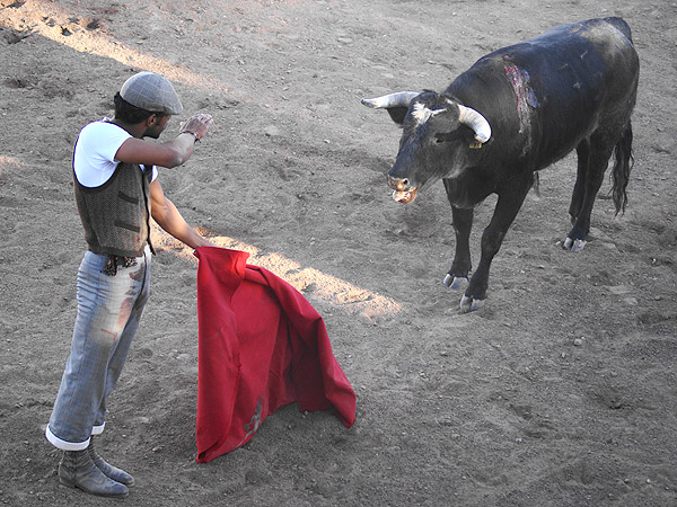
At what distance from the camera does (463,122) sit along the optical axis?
9.96m

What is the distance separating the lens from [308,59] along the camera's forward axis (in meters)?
18.3

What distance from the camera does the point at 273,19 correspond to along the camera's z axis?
19.6 meters

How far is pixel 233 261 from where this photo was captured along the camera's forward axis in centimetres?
724

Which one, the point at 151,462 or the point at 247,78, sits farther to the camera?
the point at 247,78

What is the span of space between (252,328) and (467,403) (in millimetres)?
1799

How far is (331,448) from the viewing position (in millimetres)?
7953

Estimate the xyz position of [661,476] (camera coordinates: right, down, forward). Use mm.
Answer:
(1735, 1196, 7762)

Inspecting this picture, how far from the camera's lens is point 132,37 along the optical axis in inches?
688

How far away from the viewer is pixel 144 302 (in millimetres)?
6898

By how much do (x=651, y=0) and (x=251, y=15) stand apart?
7.88 m

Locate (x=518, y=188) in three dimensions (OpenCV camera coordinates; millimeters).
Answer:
(1365, -492, 10969)

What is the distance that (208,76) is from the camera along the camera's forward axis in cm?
1672

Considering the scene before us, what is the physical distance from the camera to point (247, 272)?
7617 millimetres

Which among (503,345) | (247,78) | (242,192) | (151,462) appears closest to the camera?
(151,462)

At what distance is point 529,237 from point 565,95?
2176 mm

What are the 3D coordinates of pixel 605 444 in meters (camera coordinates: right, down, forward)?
(1.52, 1.09, 8.26)

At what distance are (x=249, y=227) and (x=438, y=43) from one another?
8.51 meters

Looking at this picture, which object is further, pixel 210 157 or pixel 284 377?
pixel 210 157

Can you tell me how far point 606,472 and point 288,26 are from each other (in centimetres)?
1254

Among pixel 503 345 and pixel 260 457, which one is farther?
pixel 503 345

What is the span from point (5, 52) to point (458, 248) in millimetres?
7100

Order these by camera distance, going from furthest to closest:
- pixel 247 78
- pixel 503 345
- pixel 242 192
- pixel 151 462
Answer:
pixel 247 78
pixel 242 192
pixel 503 345
pixel 151 462
